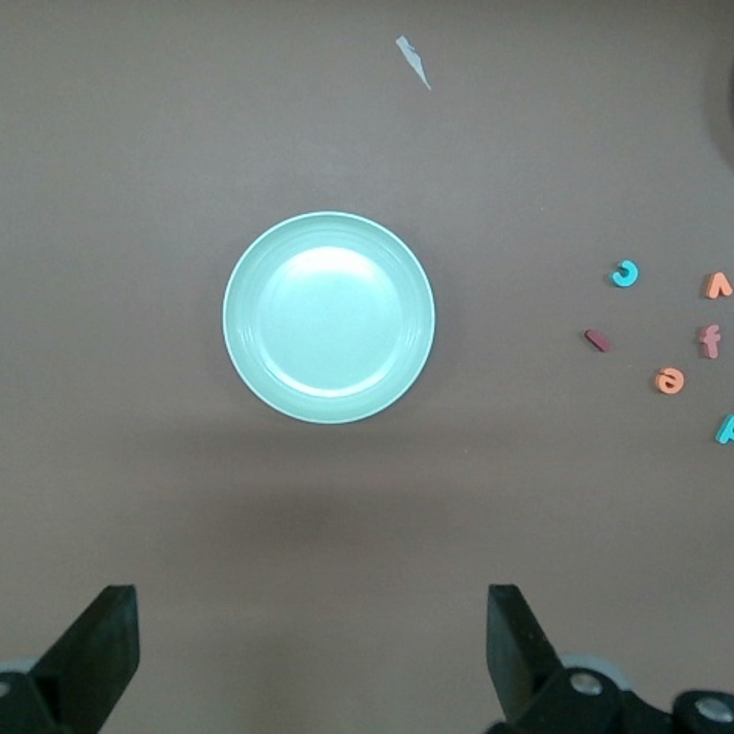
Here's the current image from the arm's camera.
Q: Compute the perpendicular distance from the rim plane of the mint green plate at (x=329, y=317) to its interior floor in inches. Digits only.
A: 0.7
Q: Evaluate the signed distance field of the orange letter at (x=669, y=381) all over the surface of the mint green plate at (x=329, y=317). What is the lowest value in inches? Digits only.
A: 9.2
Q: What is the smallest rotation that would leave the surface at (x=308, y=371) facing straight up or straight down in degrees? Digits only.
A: 1
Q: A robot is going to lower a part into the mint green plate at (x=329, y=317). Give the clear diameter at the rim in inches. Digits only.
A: 7.3
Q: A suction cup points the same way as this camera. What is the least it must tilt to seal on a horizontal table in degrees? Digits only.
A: 7
